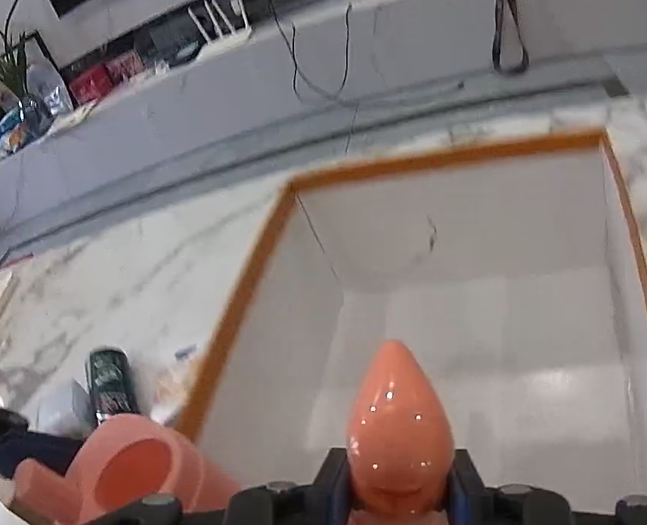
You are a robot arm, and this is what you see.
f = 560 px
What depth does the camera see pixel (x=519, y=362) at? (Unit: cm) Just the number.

35.3

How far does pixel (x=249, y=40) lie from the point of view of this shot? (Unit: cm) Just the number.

171.5

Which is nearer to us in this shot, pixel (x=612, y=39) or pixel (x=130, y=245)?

pixel (x=130, y=245)

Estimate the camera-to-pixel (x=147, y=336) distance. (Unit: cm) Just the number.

54.8

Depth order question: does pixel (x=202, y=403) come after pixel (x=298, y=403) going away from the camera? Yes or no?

No.

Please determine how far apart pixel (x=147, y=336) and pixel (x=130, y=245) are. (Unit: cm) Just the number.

20.8

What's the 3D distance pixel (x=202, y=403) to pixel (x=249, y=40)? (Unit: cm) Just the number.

163.7

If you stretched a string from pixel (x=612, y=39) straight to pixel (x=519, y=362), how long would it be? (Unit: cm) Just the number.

154.8

